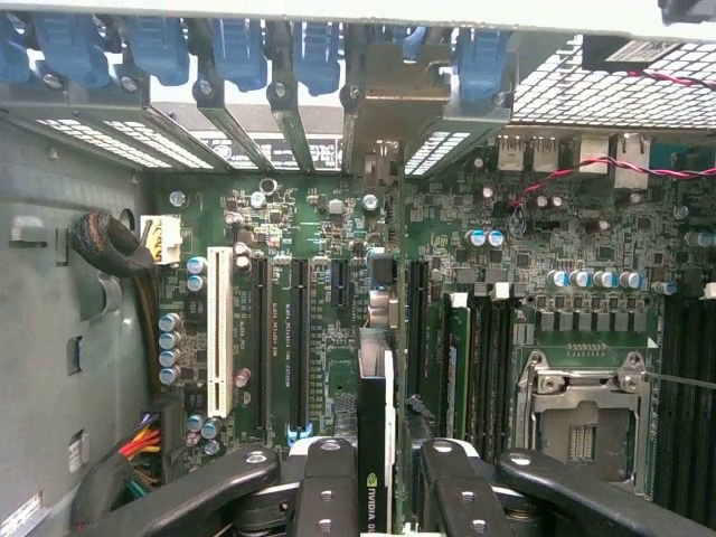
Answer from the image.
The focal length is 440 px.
Question: Let me check the distance from the motherboard at 324,235 to the surface at 283,469. Measure in m. Answer in JSON.
Answer: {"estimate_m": 0.146}

Question: Out of the surface at 102,291 and the motherboard at 324,235, which is closer in? Answer in JSON.
Answer: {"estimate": "surface at 102,291"}

Question: Tell me if the surface at 110,39 is nearer to the camera than 0.05 metres. Answer in JSON.
Answer: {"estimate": false}

Question: How far is the surface at 260,207 from me, looking through this camera (m)? Answer in JSON.
Answer: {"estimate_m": 0.228}

Question: camera distance: the surface at 257,430 less than the surface at 283,469? Answer in JSON.
Answer: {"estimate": false}

